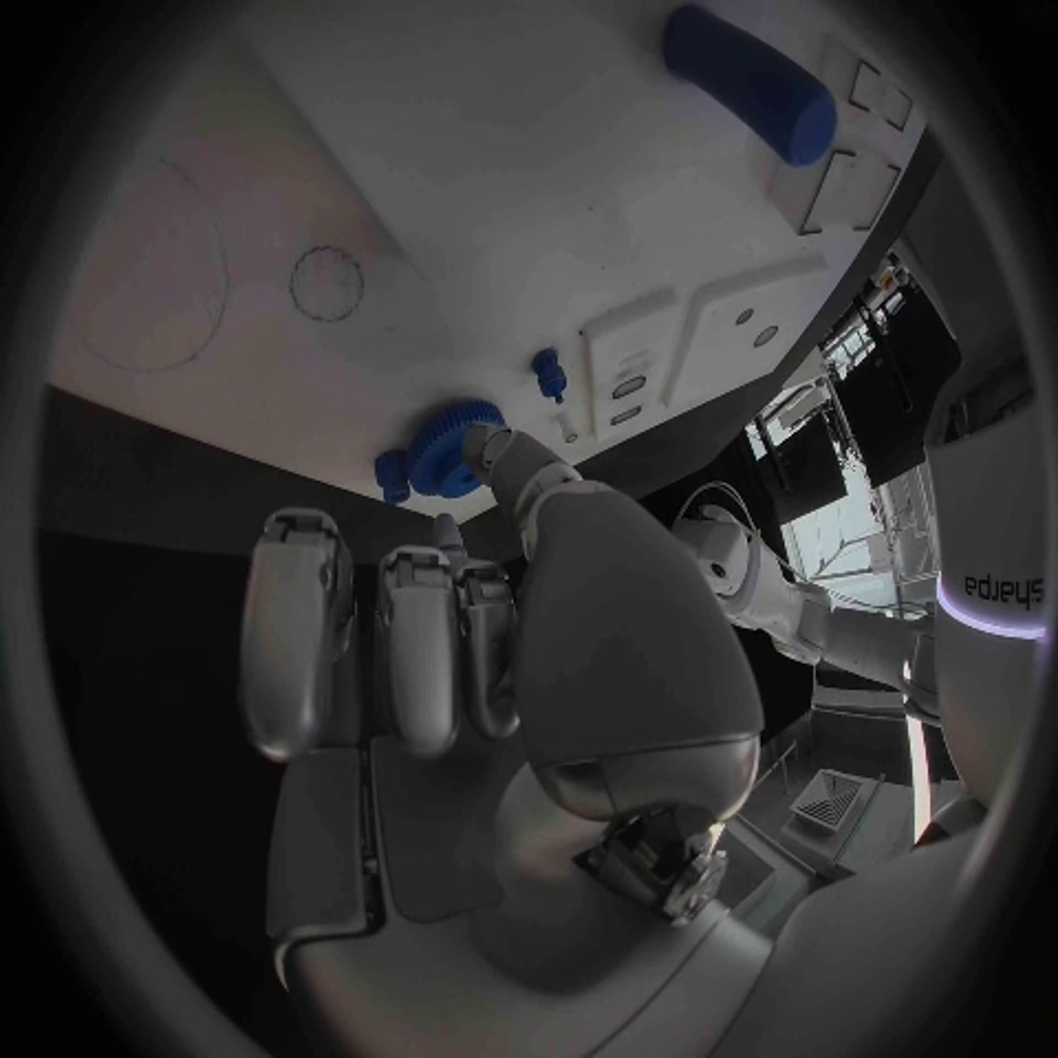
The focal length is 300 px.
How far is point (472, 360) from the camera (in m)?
0.124
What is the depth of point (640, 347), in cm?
14.1
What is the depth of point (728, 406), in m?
0.303
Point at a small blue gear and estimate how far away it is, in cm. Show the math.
Pixel: (435, 457)
Endpoints: (432, 495), (470, 401)
Size in pixels = sqrt((470 - 432)**2 + (495 - 401)**2) = 101 px
Actual size ~ 5.2 cm
Distance from the camera = focal length * actual size / size in pixels = 300 * 5.2 / 101 = 15.4 cm
